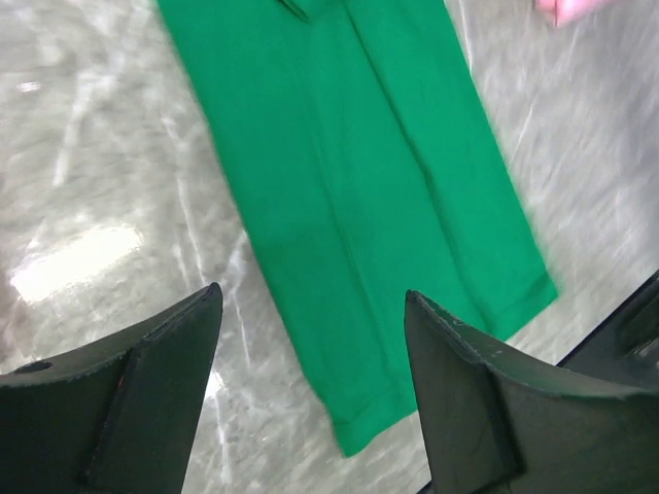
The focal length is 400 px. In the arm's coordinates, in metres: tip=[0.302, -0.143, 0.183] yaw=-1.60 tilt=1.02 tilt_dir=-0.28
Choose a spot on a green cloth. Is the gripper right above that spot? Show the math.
Green cloth: at (362, 164)
Going straight down, the gripper lands at: (239, 291)
Offset right in the picture: about 0.104 m
Offset up in the picture: about 0.112 m
Picture right, in the arm's axes = (cos(yaw), sin(yaw)) = (cos(-1.60), sin(-1.60)) = (-0.029, -1.000)
Picture up, in the arm's axes = (-sin(yaw), cos(yaw)) = (1.000, -0.029)
Move = offset right * picture right + offset up * picture up = 0.104 * (-0.029, -1.000) + 0.112 * (1.000, -0.029) = (0.109, -0.107) m
Goal = tip + move = (0.302, -0.143) + (0.109, -0.107) = (0.411, -0.250) m
Length of the move = sqrt(0.109^2 + (-0.107)^2) = 0.153 m
Lined up (within 0.02 m)? 0.153 >= 0.02, so no
